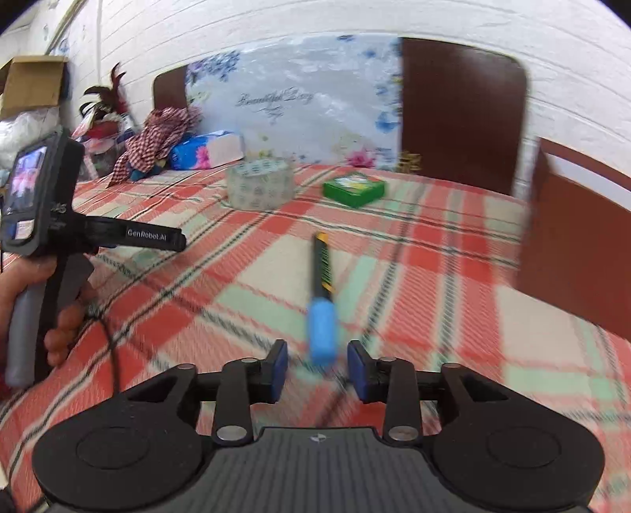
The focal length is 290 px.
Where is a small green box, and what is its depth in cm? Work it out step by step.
Pixel: (352, 189)
Opposite edges: (326, 197), (385, 183)
Span in pixels = sqrt((385 - 326)^2 + (197 - 183)^2) = 61 px
Real span ≈ 7.6 cm
Depth = focal length * real span / span in pixels = 290 * 7.6 / 61 = 36.1 cm
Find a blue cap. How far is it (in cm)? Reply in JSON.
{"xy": [322, 330], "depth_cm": 16.1}
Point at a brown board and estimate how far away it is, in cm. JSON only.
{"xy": [571, 257], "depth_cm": 15.8}
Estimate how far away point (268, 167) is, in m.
0.38
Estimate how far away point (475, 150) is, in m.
0.38
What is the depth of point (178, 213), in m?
0.34
